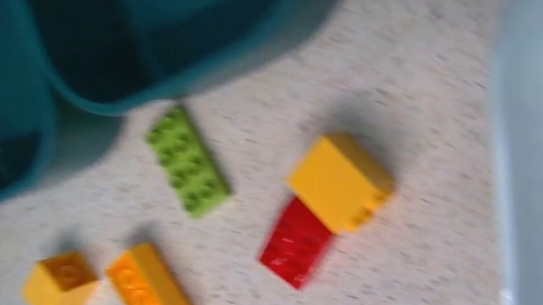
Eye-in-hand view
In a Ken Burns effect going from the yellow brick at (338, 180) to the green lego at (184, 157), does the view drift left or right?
Left
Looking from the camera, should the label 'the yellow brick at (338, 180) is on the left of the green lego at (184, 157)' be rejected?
Yes
